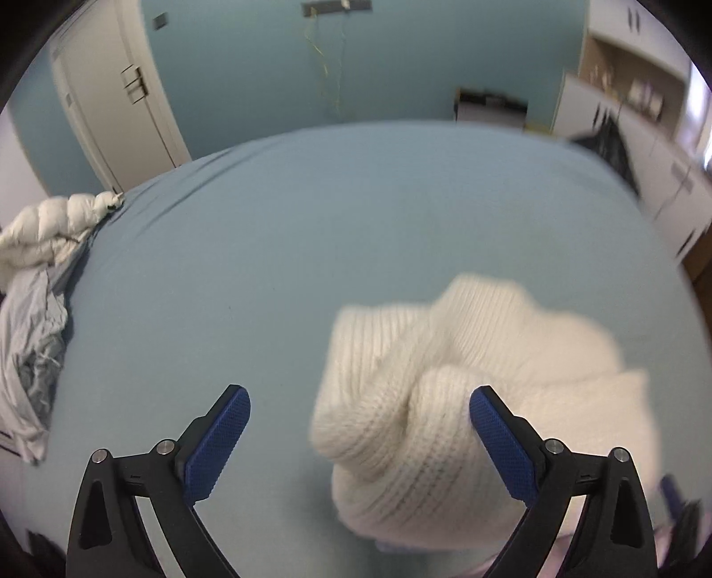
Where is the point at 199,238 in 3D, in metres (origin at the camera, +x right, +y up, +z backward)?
(-0.266, 0.118, -0.390)

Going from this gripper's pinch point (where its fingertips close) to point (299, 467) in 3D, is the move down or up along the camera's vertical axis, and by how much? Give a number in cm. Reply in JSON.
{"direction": "down", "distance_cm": 10.5}

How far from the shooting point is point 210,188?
48.1 cm

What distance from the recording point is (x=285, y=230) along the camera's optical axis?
373 millimetres

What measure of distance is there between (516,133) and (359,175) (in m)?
0.550

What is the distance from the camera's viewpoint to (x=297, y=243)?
1.157 feet

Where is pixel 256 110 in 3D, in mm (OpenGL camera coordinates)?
(-582, 1121, -1174)

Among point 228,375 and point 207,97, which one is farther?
point 207,97

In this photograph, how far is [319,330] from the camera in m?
0.279

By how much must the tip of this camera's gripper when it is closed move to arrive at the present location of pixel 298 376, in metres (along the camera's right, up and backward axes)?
(-0.059, -0.030, -0.124)

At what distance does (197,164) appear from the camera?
0.574 m

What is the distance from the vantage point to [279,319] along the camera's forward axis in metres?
0.290

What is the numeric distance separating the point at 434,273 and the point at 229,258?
0.903 ft

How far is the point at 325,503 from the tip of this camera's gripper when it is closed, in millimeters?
148

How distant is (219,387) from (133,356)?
6.54 inches

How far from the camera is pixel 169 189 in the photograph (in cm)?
52.0

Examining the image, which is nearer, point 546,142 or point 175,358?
point 175,358

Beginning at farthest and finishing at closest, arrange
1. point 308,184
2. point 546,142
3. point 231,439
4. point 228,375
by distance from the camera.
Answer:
point 546,142
point 308,184
point 228,375
point 231,439

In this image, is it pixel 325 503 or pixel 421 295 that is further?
pixel 421 295

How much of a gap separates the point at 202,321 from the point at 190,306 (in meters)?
0.039

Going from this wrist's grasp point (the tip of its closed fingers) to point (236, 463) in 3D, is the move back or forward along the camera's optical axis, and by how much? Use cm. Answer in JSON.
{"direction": "forward", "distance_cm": 7.6}

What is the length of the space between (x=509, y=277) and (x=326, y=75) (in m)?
1.462

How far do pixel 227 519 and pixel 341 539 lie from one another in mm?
106

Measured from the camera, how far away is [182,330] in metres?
0.297

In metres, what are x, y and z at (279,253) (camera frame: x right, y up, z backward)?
(-0.106, 0.073, -0.347)

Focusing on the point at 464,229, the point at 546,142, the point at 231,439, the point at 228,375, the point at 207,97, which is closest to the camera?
the point at 231,439

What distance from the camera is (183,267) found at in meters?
0.357
